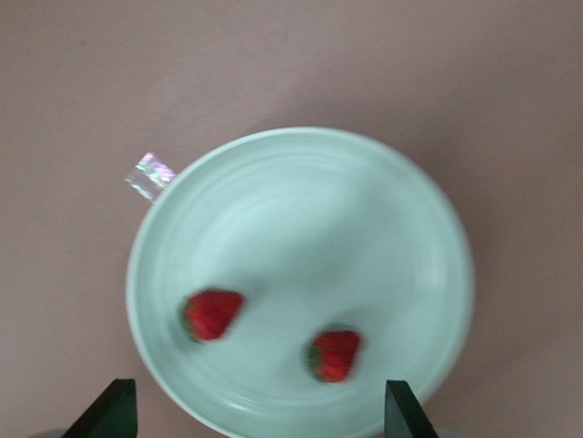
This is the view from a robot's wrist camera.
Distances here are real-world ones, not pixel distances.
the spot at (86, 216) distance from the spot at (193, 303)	86 millimetres
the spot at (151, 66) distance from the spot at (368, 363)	223 millimetres
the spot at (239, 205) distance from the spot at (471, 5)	175 millimetres
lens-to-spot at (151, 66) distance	241 millimetres
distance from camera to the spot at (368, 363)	267 millimetres
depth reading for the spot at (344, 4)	238 millimetres
